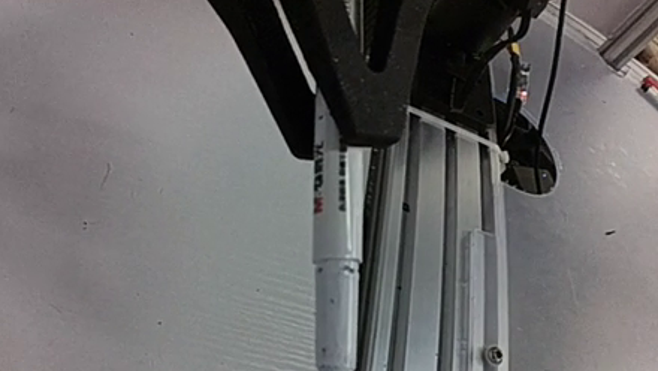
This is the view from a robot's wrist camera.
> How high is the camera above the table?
about 23.5 cm
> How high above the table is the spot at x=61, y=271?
about 0.0 cm
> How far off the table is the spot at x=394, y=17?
about 17.6 cm
